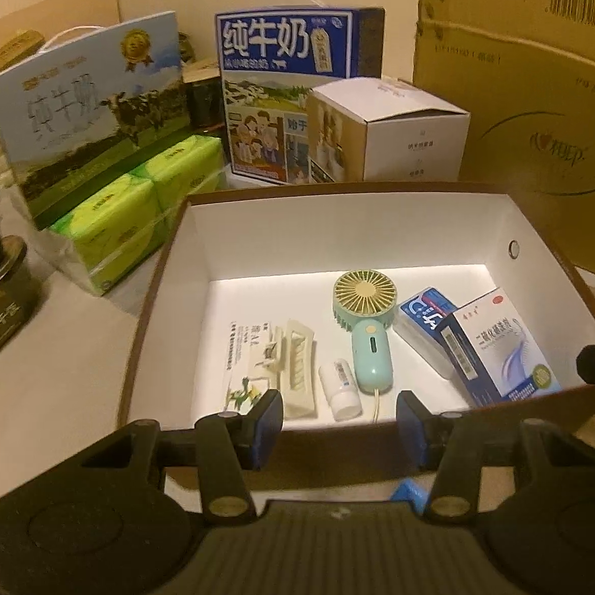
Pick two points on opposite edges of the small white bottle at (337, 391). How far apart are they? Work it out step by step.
True size: about 2.6 cm
Opposite edges: (325, 396), (355, 385)
Size in pixels = sqrt((355 - 325)^2 + (396 - 385)^2) = 32 px
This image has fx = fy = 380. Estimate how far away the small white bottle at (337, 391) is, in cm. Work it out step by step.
Depth = focal length * true size / size in pixels = 380 * 2.6 / 32 = 30.9 cm
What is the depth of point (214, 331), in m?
0.372
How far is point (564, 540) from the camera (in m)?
0.045
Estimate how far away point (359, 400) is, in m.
0.306
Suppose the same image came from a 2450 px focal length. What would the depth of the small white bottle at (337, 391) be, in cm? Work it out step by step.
Depth = focal length * true size / size in pixels = 2450 * 2.6 / 32 = 199.1 cm
